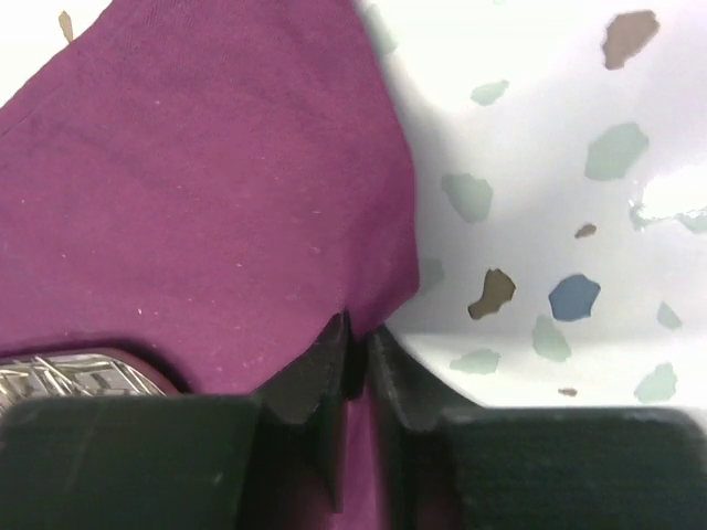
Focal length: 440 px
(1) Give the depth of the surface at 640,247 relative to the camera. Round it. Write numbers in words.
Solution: Eleven centimetres
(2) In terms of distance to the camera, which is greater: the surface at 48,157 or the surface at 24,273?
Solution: The surface at 24,273
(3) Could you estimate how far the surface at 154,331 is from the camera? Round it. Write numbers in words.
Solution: Nineteen centimetres
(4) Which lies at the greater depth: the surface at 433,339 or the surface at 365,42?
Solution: The surface at 433,339
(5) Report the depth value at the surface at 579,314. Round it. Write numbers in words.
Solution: Twelve centimetres
